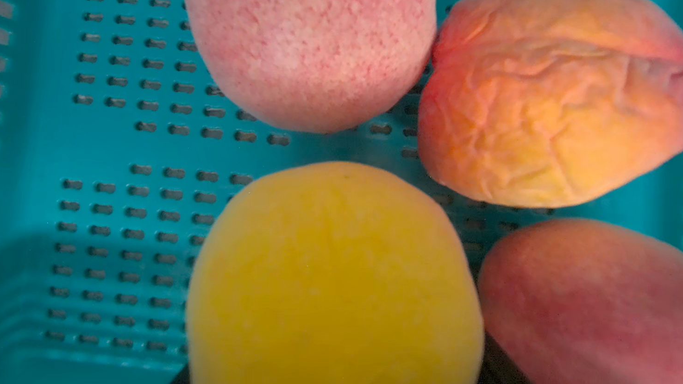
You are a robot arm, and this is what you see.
Q: by how far is the basket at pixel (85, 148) above or below the gripper axis in the wrist cam image
Answer in mm. Tell me briefly.
A: Moving 29 millimetres up aligns it.
Q: What lateral offset separates the yellow-orange peach at pixel (563, 100) from the gripper's fingertips? Answer in mm. Tell me briefly.
A: It's 51 millimetres right.
Q: by how far is the yellow-orange peach at pixel (563, 100) above or below the gripper axis in the wrist cam image
Answer in mm. Tell me briefly.
A: Nudge it 66 millimetres up.
Q: How far must the arm move sideways so the gripper is aligned with the basket? Answer in mm. Tell me briefly.
A: Just about 119 millimetres left.
